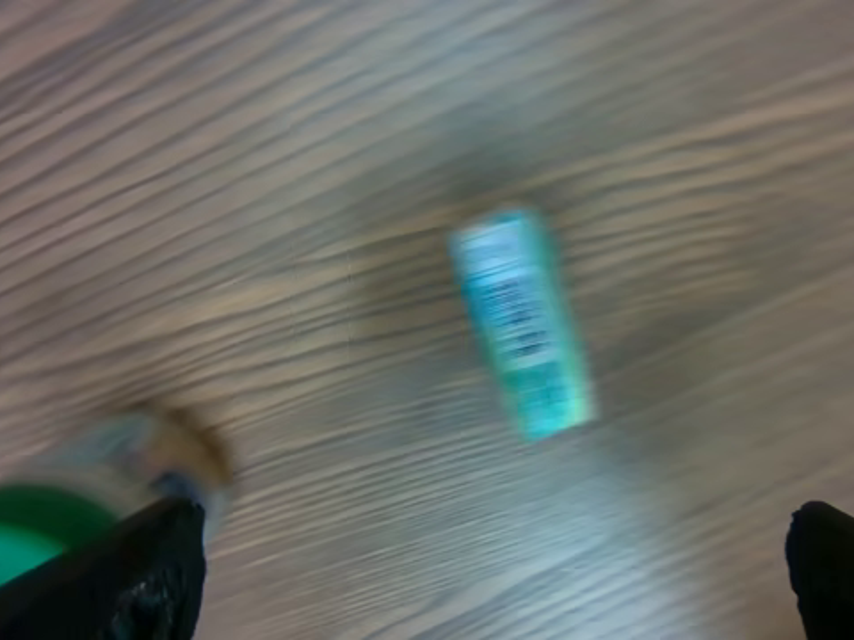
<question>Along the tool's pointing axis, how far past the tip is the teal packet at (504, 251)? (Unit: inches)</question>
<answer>3.6 inches or so.</answer>
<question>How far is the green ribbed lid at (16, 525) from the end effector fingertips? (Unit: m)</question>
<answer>approx 0.151 meters</answer>
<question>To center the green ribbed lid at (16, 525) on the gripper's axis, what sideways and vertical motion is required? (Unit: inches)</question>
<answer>Shift 5.4 inches left and 1.8 inches down.</answer>
